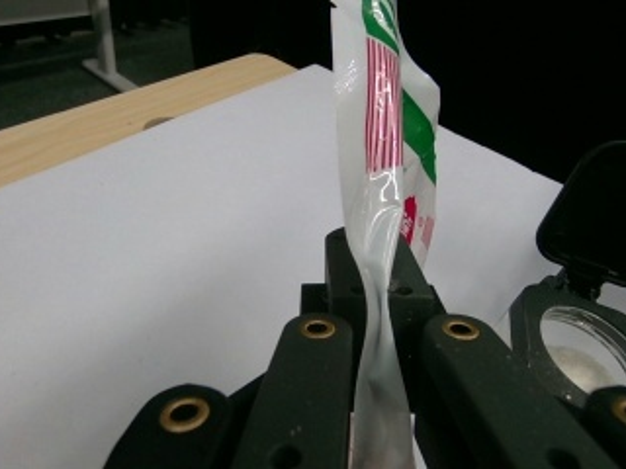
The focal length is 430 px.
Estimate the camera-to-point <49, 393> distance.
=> Roughly 226mm from the viewpoint.
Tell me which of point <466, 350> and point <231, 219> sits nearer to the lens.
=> Point <466, 350> is nearer the lens.
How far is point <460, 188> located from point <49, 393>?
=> It comes to 385mm.
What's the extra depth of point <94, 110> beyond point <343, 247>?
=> Roughly 344mm.
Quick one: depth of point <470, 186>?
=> Approximately 445mm.
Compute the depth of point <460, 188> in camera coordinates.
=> Estimated at 438mm.
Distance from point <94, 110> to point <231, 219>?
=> Roughly 228mm.
